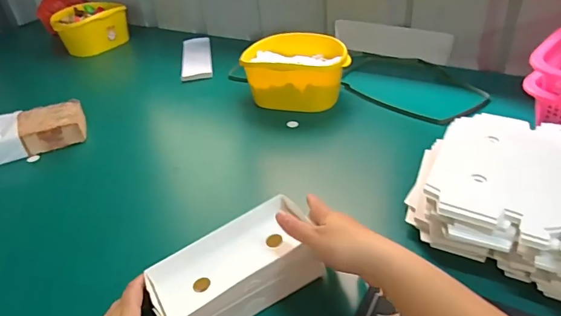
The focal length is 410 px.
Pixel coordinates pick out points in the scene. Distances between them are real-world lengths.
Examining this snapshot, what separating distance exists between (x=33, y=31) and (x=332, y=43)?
163.7 cm

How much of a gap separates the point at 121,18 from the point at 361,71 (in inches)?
30.87

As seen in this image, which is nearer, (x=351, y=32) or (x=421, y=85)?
(x=421, y=85)

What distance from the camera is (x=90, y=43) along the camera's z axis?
4.026 ft

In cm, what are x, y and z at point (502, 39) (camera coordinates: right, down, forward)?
(46.9, -25.0, 87.2)

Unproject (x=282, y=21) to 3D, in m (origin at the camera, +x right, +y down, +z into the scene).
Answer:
(0.004, -0.378, 1.141)

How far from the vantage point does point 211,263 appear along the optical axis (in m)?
0.472

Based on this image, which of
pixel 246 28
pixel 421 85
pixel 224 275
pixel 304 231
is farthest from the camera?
pixel 246 28

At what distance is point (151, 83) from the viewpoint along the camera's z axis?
1.391 meters

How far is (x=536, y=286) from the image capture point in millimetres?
465

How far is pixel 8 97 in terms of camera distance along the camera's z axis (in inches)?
68.78

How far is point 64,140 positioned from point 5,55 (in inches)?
51.92

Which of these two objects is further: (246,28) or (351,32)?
(246,28)

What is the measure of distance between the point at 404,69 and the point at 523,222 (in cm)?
58.0

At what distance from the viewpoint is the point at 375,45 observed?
101.1 cm

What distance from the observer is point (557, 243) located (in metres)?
0.431

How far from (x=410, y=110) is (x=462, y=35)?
0.241m

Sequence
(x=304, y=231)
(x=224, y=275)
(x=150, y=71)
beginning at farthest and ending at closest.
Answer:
(x=150, y=71) → (x=224, y=275) → (x=304, y=231)

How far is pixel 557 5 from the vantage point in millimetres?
788

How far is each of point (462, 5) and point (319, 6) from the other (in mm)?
347

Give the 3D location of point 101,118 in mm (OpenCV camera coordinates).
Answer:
(-569, -124, 1312)

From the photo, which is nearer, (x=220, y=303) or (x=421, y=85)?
(x=220, y=303)

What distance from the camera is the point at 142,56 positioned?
4.766 feet
